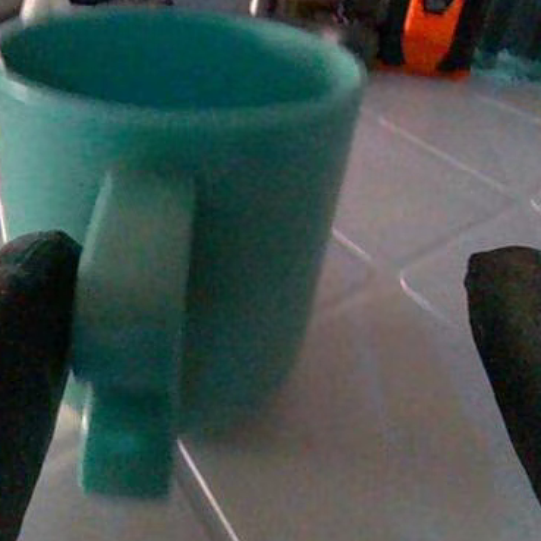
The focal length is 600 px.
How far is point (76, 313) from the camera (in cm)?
7.4
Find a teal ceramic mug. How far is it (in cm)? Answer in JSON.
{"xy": [178, 138], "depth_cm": 9.5}
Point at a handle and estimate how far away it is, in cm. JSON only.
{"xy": [129, 317], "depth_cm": 7.3}
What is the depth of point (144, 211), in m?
0.09
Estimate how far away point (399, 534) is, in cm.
13.7
